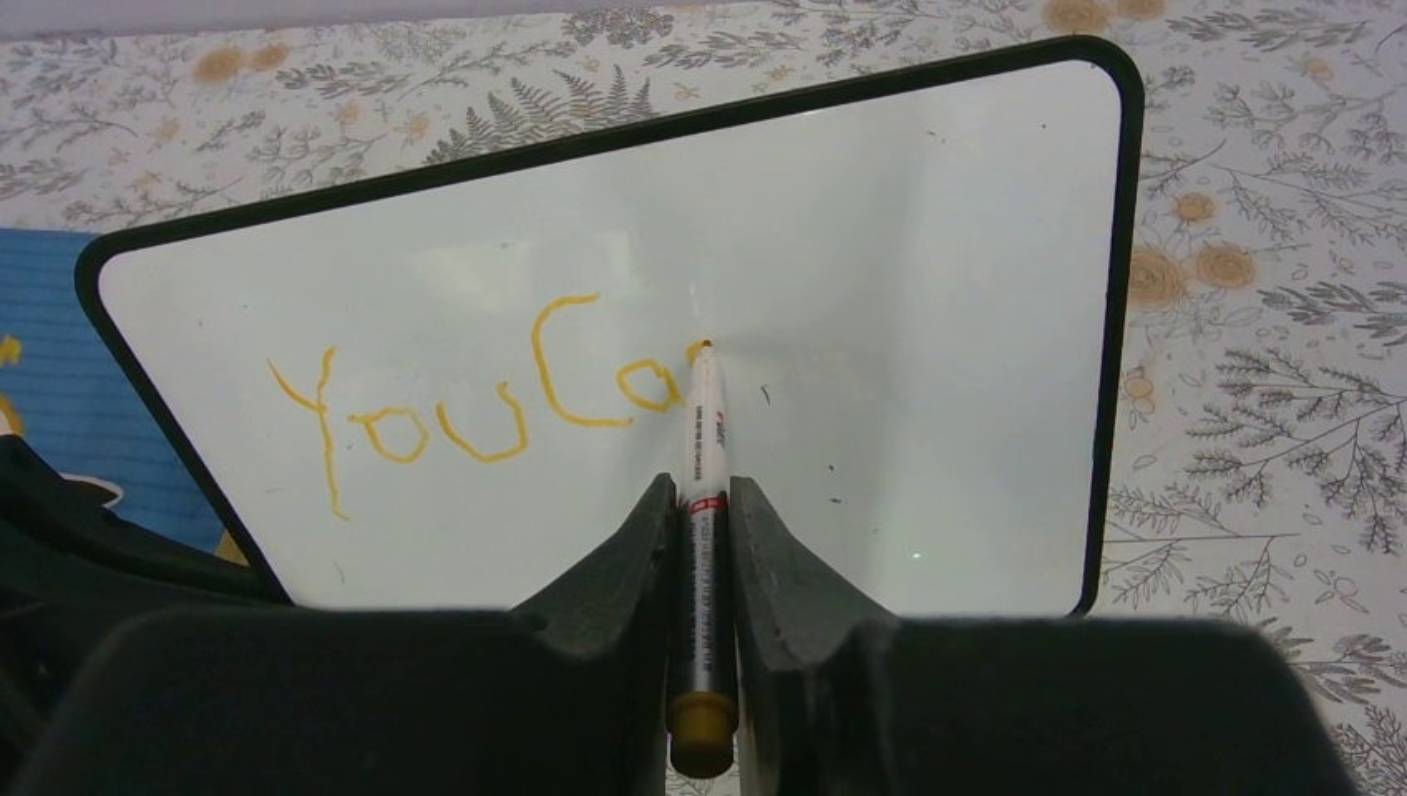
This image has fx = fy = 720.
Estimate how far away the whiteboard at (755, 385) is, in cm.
22.8
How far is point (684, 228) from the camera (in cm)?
20.0
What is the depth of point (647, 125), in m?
0.188
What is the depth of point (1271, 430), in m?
0.328
